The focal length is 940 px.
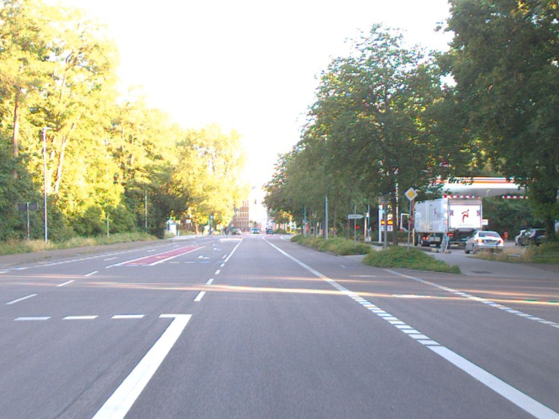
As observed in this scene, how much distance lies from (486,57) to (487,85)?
180 centimetres

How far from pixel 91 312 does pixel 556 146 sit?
3040 cm

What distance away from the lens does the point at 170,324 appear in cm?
1485

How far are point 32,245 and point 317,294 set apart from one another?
43.4m

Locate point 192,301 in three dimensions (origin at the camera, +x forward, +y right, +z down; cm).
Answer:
(1941, -180, 184)

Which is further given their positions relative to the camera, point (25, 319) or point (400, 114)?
point (400, 114)

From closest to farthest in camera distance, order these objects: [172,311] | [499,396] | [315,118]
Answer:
1. [499,396]
2. [172,311]
3. [315,118]

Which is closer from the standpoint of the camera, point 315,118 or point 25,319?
point 25,319

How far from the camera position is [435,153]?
4146 cm

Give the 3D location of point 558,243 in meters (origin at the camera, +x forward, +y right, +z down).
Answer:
(46.35, 13.78, 1.61)

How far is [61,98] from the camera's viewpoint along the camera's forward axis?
77291 millimetres

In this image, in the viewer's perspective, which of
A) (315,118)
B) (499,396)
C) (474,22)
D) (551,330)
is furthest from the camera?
(315,118)

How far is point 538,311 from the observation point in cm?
1868

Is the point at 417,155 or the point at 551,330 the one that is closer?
the point at 551,330

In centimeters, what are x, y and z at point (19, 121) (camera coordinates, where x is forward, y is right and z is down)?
(6673, -1852, -597)

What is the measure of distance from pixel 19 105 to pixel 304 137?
103 feet

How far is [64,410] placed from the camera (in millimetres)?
7774

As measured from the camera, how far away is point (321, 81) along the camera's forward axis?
41166mm

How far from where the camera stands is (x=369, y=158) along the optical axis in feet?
129

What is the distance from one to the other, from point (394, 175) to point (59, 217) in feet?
134

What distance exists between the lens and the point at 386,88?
42.1 m

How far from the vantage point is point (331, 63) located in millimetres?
43350

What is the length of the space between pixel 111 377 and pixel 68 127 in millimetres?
70345
